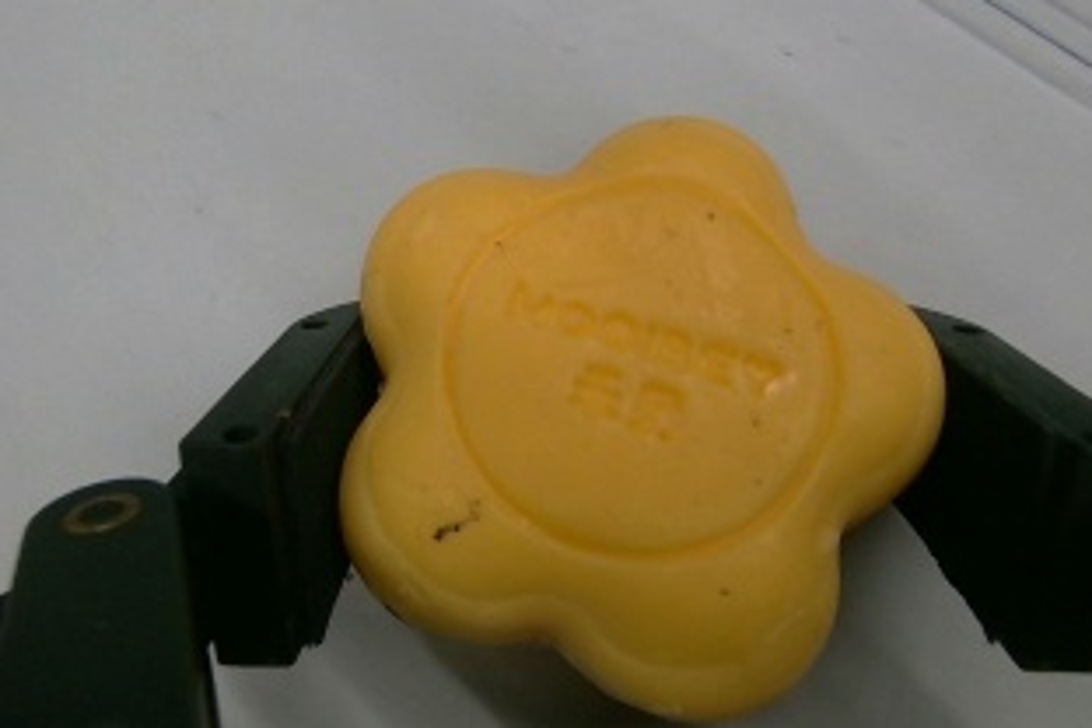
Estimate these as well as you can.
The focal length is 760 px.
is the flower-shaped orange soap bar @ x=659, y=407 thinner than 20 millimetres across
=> no
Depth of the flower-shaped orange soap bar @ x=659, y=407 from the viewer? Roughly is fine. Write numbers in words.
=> sixty-four millimetres
